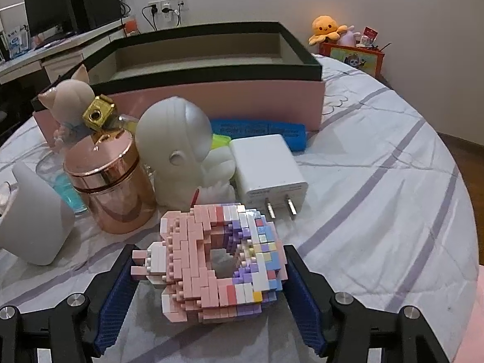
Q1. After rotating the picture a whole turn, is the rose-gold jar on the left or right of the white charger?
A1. Left.

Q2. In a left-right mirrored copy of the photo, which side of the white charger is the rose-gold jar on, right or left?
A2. Right.

